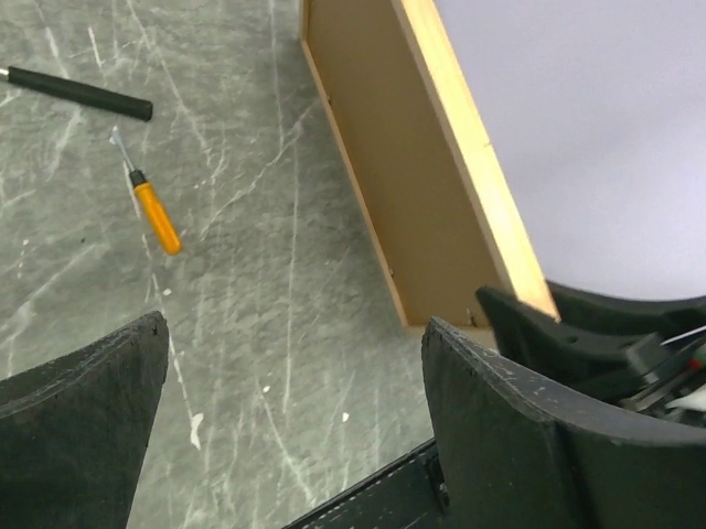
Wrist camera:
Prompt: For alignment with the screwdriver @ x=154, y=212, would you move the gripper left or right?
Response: Left

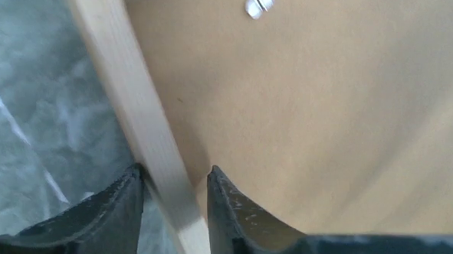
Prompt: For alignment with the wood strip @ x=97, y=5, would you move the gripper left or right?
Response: Left

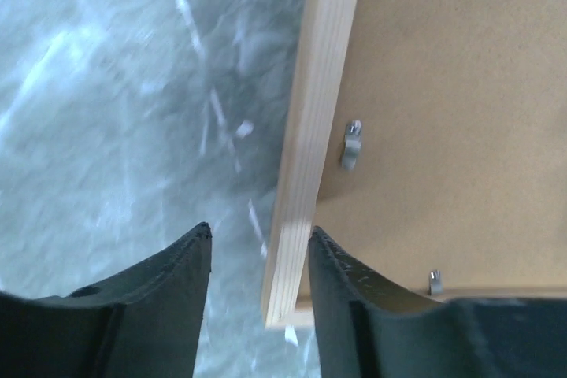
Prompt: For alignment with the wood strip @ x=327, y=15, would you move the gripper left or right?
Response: Right

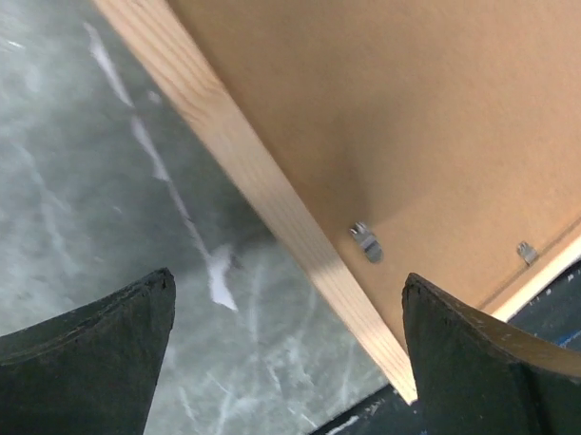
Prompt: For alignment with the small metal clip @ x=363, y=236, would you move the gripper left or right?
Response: Right

